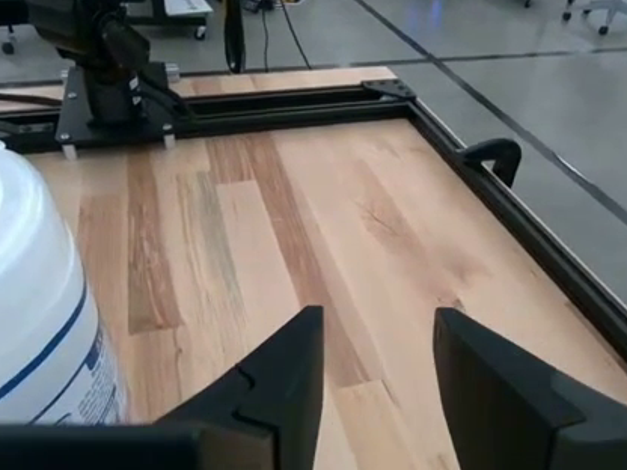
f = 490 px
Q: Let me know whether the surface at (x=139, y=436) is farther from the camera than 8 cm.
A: No
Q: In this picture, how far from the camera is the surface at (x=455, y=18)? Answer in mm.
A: 3823 mm
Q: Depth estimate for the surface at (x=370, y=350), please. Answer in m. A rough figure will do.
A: 0.36 m
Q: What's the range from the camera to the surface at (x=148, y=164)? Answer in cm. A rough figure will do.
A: 55 cm
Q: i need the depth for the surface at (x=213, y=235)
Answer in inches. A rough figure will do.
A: 18 in
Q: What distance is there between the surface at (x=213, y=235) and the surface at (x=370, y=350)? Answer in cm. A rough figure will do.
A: 19 cm
